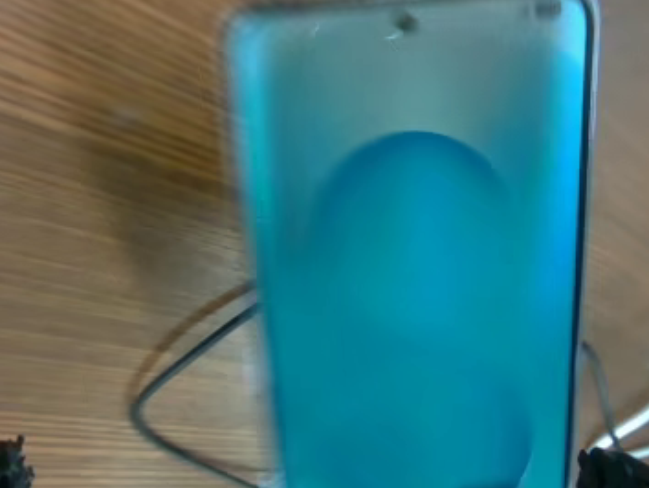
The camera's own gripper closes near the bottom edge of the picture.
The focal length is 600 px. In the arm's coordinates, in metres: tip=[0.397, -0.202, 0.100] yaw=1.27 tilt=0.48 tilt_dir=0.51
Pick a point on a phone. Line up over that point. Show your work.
Phone: pixel (459, 180)
Where the gripper would land: (181, 132)
Gap right in the image ≈ 0.046 m
Gap up in the image ≈ 0.021 m (measured in the arm's xy plane; from this camera angle, the point appears below the landing spot)
Image right, in the arm's axes = (cos(yaw), sin(yaw)) = (cos(1.27), sin(1.27)) = (0.296, 0.955)
Image up, in the arm's axes = (-sin(yaw), cos(yaw)) = (-0.955, 0.296)
Move = gap right × image right + gap up × image up = 0.046 × (0.296, 0.955) + 0.021 × (-0.955, 0.296) = (-0.006, 0.050) m
Goal = tip + move = (0.397, -0.202) + (-0.006, 0.050) = (0.391, -0.152) m
Distance to move = √((-0.006)² + 0.050²) = 0.050 m
Lined up before the move (within 0.02 m)? 0.050 ≥ 0.02, so no
